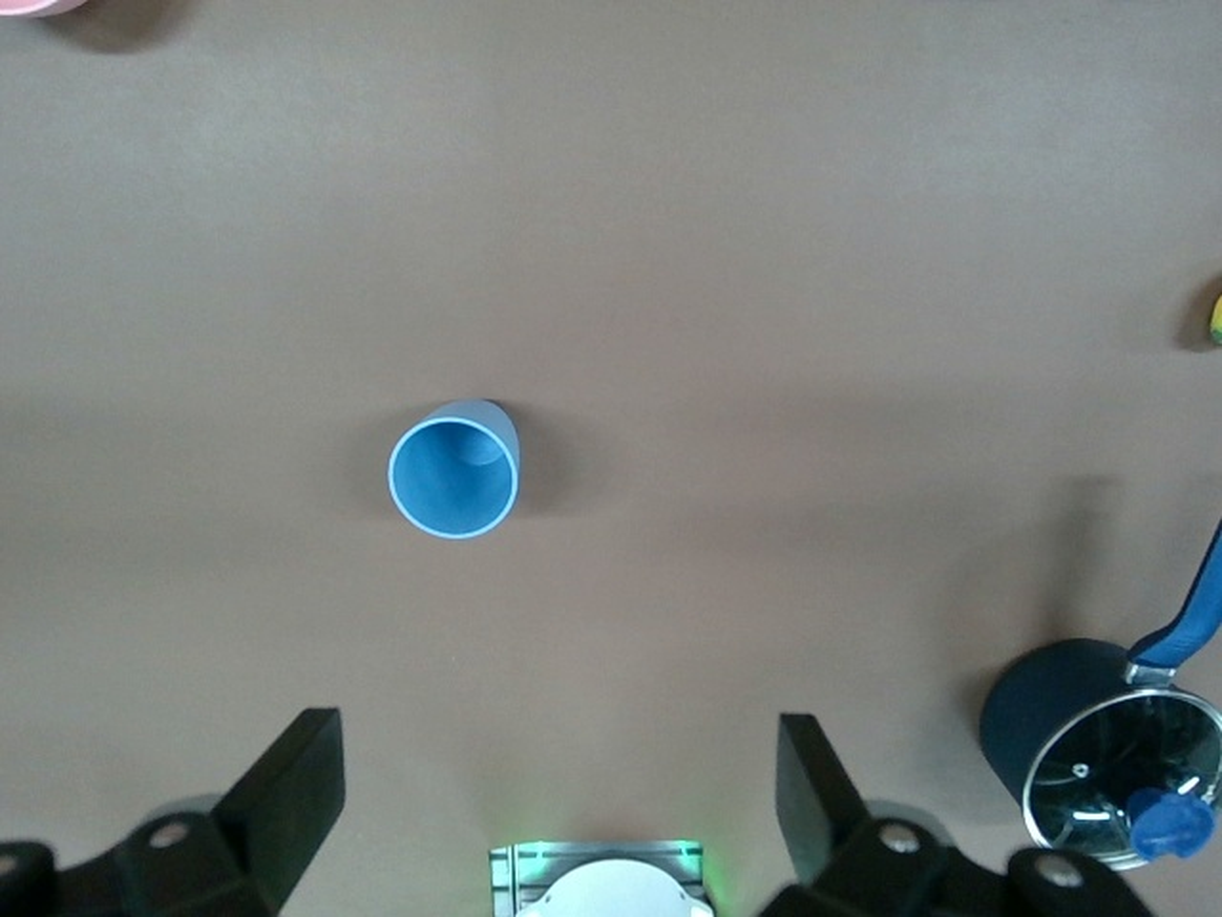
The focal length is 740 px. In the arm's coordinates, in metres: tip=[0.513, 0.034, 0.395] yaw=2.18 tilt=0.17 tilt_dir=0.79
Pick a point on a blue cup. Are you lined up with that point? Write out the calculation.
Blue cup: pixel (451, 472)
Going straight down, the gripper lands at: (578, 393)
Gap right in the image: about -0.092 m
Gap up in the image: about -0.052 m
Image right, in the arm's axes = (cos(yaw), sin(yaw)) = (cos(2.18), sin(2.18)) = (-0.572, 0.820)
Image up, in the arm's axes = (-sin(yaw), cos(yaw)) = (-0.820, -0.572)
Move = gap right * image right + gap up * image up = -0.092 * (-0.572, 0.820) + (-0.052) * (-0.820, -0.572) = (0.095, -0.046) m
New position = tip + move = (0.513, 0.034) + (0.095, -0.046) = (0.608, -0.012) m
Distance to move = sqrt(0.095^2 + (-0.046)^2) = 0.106 m
Lined up (within 0.02 m)? 0.106 >= 0.02, so no
